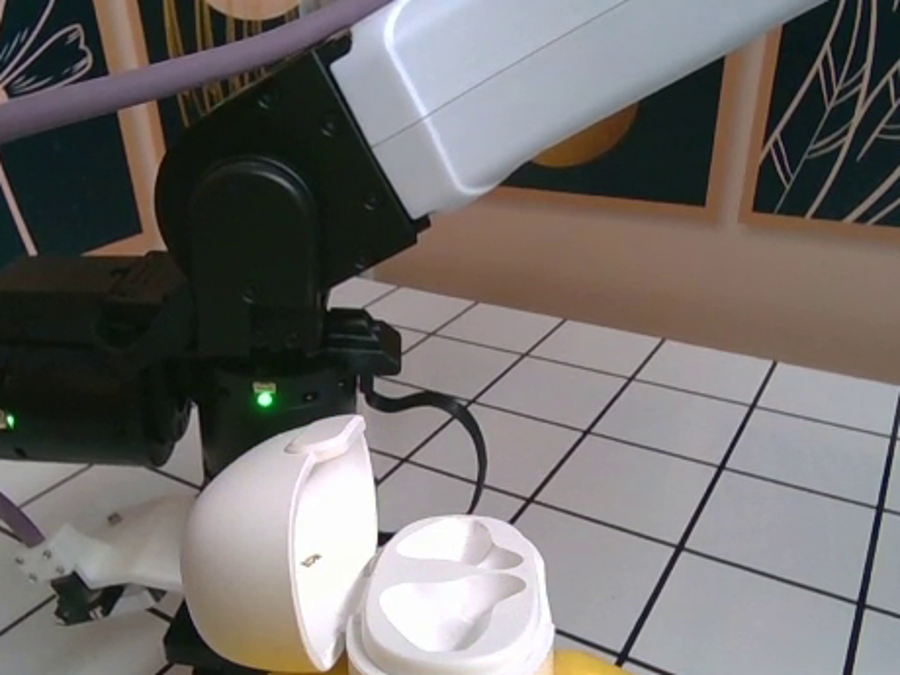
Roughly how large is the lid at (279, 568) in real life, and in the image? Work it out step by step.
Physical span ≈ 2.5 cm
Endpoints: (279, 435), (279, 670)
Apparent span = 670 − 435 = 235 px
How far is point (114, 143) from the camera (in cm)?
65.4
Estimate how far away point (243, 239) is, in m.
0.21
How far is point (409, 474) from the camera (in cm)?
54.7
